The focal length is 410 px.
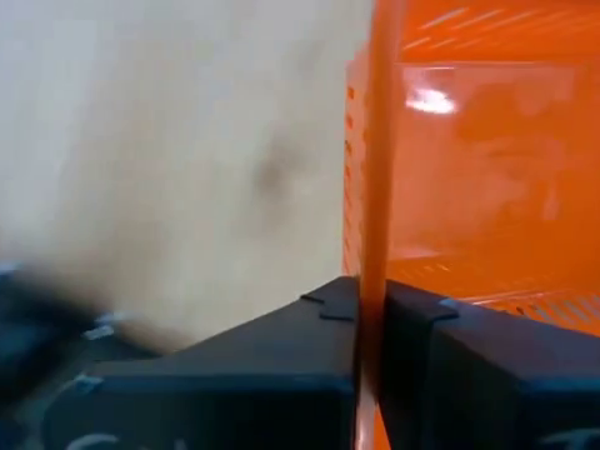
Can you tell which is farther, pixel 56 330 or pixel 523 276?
pixel 56 330

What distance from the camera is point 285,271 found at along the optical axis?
0.353m

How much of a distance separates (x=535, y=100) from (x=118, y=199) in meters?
0.305

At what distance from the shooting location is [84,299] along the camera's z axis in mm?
367

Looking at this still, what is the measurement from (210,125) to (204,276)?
0.129 m

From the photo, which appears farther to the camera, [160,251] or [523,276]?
[160,251]

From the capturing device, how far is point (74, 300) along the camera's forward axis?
0.368 metres

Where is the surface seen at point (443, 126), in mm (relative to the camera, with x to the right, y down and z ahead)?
(78, -53, 216)

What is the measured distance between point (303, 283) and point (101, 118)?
20.7cm

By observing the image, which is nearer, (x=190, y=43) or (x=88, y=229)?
(x=190, y=43)

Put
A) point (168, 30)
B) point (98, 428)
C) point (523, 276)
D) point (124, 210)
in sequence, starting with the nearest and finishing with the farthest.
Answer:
1. point (98, 428)
2. point (523, 276)
3. point (168, 30)
4. point (124, 210)

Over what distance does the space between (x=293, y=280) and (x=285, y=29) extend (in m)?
0.200

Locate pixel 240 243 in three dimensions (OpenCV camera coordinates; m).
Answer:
(-0.050, 0.015, 0.345)

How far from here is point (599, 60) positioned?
0.697 feet

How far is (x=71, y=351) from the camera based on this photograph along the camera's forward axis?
36.3 cm

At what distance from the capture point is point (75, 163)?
0.326m

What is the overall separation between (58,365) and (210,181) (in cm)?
21.1

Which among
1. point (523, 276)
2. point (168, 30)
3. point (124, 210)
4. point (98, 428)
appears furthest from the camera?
point (124, 210)

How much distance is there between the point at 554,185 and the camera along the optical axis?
237 mm

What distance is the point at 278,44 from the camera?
0.961ft

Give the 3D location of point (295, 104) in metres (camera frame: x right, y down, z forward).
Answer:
(-0.003, -0.091, 0.307)

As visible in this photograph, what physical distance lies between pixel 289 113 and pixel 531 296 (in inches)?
8.43

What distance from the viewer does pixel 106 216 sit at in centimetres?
34.0
